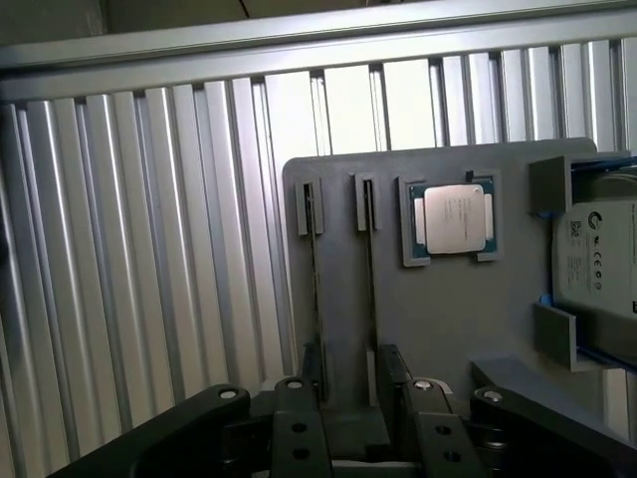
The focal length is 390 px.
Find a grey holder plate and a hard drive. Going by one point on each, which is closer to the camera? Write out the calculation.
Grey holder plate: pixel (448, 330), depth ≈ 26.1 cm
Hard drive: pixel (597, 260), depth ≈ 21.2 cm
Depths: 21.2 < 26.1
Closer: hard drive
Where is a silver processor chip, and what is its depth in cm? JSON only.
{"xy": [454, 219], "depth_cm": 24.3}
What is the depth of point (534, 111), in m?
0.26
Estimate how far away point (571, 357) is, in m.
0.22
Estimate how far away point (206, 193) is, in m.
0.27
